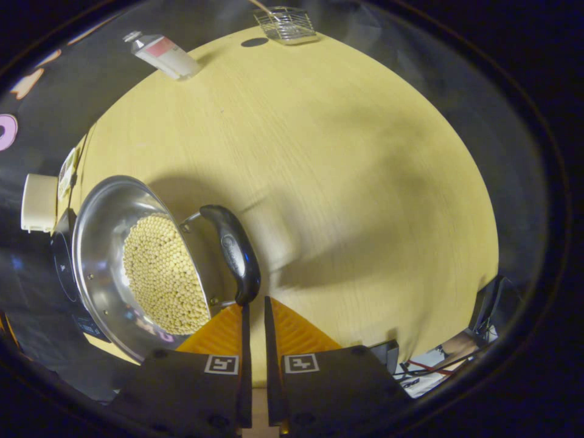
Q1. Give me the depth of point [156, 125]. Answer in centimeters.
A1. 22.9 cm.

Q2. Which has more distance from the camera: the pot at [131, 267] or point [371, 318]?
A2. The pot at [131, 267].

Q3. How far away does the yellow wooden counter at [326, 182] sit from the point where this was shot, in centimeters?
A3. 18.7 cm.

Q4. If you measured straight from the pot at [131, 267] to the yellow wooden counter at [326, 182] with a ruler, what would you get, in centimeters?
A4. 29.4 cm.

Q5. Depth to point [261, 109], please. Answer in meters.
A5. 0.204 m.

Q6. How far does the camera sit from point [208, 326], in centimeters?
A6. 9.0 cm.

